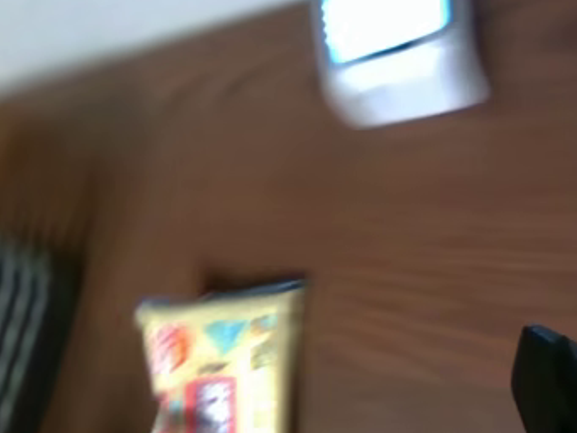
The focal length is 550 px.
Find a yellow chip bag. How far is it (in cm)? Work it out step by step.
Pixel: (220, 340)
Edge pixels: (152, 387), (289, 391)
Size in the image = sqrt((289 - 152)^2 + (391 - 387)^2) = 137 px
True size ≈ 10.4 cm
Distance from the camera = focal length * true size / size in the image = 550 * 10.4 / 137 = 41.8 cm
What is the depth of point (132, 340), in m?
0.544
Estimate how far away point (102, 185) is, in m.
0.665
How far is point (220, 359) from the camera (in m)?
0.419
